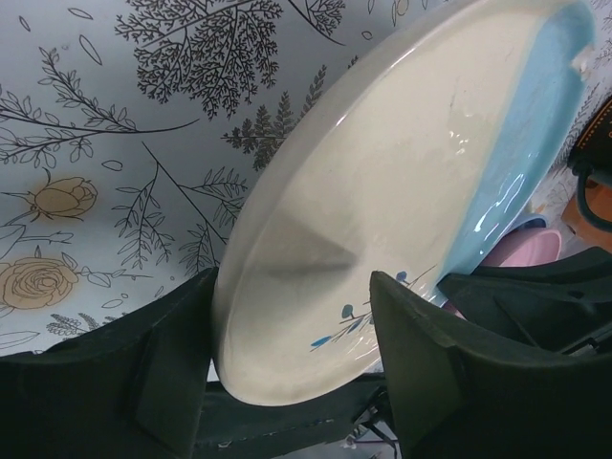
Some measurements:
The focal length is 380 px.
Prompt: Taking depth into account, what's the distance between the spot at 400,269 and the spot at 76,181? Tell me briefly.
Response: Close to 14.2 cm.

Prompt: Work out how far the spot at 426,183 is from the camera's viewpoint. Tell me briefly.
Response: It's roughly 14.6 cm from the lens.

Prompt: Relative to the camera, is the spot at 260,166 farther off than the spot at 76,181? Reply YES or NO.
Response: YES

